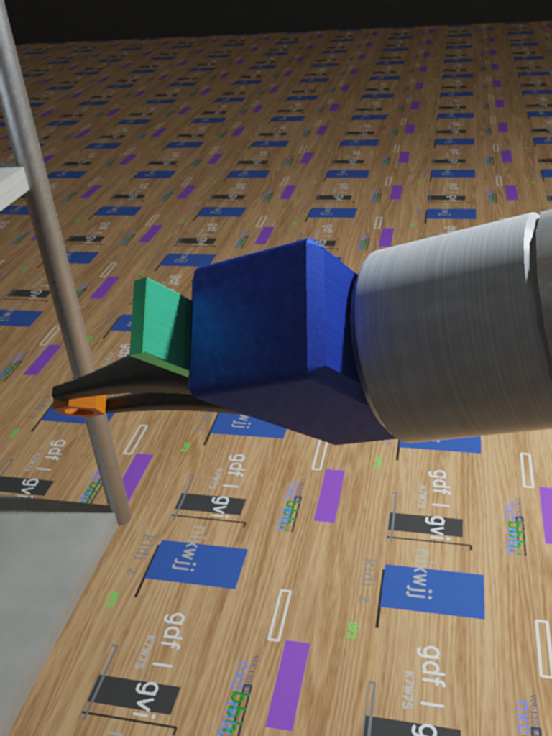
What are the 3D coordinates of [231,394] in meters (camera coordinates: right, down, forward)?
(-0.014, 0.008, 0.225)

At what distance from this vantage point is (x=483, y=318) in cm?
20.2

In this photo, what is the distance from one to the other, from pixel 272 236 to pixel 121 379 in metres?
0.945

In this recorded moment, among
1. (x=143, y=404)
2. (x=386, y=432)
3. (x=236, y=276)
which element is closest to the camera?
(x=236, y=276)

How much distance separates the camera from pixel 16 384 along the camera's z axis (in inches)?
34.80

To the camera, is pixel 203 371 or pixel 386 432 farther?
pixel 386 432

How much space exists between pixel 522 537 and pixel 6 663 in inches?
16.40

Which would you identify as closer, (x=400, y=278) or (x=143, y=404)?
(x=400, y=278)

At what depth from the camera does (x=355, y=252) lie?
3.672ft

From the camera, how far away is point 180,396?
1.009 feet

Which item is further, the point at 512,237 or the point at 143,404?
the point at 143,404

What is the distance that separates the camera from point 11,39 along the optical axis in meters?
0.457

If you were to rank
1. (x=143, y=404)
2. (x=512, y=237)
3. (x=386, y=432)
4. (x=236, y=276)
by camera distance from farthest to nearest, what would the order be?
(x=143, y=404), (x=386, y=432), (x=236, y=276), (x=512, y=237)

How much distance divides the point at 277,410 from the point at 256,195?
3.806ft

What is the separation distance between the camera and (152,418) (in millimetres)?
806

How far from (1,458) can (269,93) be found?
59.44 inches

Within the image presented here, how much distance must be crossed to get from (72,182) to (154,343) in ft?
4.520

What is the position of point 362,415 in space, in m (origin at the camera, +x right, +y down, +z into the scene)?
(0.029, 0.016, 0.252)

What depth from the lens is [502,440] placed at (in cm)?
73.2

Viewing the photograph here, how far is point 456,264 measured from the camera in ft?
0.693

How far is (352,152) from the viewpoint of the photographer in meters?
1.525

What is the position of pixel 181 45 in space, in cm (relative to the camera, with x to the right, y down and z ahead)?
(-34.2, -116.8, 270.7)
